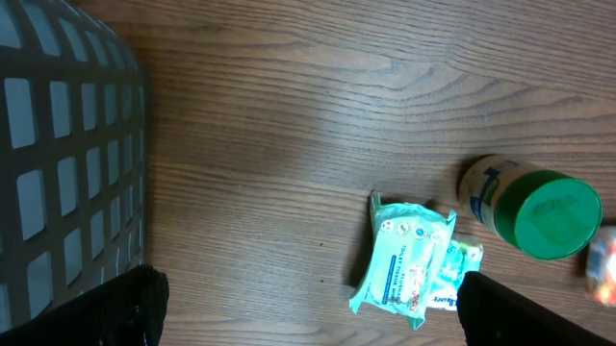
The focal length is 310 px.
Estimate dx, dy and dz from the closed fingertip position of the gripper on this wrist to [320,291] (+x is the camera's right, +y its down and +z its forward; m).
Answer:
(0.013, 0.091, 0.234)

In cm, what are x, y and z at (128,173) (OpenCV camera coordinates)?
(-12.7, 0.0, 22.0)

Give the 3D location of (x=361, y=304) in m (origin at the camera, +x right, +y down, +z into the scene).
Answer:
(0.057, 0.140, 0.336)

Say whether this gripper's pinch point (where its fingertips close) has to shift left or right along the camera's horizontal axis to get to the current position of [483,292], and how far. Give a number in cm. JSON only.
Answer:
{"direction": "right", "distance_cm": 4.8}

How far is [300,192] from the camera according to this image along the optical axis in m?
0.300

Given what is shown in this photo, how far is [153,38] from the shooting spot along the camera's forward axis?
25.8 centimetres

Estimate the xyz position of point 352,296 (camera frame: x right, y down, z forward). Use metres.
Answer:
(0.043, 0.120, 0.305)

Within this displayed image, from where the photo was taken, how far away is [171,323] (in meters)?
0.332

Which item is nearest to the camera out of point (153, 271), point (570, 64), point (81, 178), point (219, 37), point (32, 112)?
point (153, 271)

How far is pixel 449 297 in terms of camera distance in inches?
12.11

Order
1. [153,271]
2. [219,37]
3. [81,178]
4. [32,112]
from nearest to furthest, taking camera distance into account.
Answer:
1. [153,271]
2. [32,112]
3. [81,178]
4. [219,37]

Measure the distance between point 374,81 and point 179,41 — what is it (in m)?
0.170

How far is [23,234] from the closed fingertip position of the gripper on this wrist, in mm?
105

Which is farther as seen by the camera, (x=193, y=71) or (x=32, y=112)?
(x=193, y=71)

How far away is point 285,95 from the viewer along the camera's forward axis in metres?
0.275

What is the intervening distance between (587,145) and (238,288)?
0.376m

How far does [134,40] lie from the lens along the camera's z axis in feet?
0.846

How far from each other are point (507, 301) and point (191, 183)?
0.270m

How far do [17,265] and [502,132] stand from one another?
34.9 cm

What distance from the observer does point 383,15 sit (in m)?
0.263

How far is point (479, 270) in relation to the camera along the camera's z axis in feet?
1.091

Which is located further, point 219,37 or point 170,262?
point 170,262

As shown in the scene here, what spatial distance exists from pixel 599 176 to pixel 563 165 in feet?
0.136

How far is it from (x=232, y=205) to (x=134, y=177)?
92 mm

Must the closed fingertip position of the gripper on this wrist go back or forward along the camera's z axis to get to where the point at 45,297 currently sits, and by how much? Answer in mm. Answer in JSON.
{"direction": "forward", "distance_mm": 31}

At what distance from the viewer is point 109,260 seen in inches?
7.51

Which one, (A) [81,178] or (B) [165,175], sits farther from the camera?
(B) [165,175]
